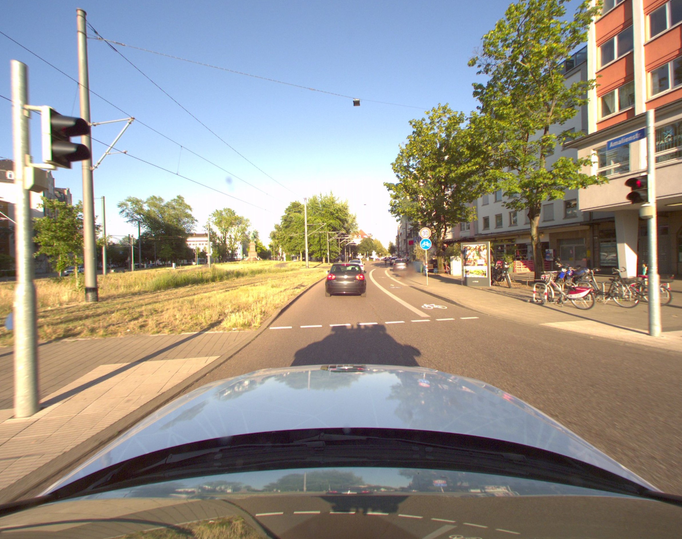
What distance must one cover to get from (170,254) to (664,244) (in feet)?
277

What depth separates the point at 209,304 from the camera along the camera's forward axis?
9643 millimetres

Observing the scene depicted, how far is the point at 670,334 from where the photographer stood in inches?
222

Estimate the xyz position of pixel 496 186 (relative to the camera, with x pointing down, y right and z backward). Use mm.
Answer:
(-3916, 7427, -13137)

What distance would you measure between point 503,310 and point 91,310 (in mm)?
13277

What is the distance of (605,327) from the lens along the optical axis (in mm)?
6214

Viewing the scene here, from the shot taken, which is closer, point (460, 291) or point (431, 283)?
point (460, 291)

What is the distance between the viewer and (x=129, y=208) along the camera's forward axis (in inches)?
2783

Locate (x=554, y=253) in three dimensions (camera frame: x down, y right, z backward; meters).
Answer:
(-1.43, 18.97, -24.72)

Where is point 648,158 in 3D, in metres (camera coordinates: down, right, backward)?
(-2.18, 6.11, -5.48)

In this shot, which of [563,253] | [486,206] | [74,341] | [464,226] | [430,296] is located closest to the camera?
[74,341]

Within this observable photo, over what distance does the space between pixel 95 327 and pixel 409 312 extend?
787 centimetres

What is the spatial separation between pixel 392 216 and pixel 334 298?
18571mm

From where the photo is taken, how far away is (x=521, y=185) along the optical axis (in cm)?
1294

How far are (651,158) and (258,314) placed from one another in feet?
30.3

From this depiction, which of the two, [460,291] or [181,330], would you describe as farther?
[460,291]

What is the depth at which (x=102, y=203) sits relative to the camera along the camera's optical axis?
38748mm

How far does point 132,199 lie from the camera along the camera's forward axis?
70366 millimetres

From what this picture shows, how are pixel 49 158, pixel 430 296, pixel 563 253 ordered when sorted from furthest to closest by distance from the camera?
pixel 563 253, pixel 430 296, pixel 49 158

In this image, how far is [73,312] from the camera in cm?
890

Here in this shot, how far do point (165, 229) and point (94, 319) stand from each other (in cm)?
8182

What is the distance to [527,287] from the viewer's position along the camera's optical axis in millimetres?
14063
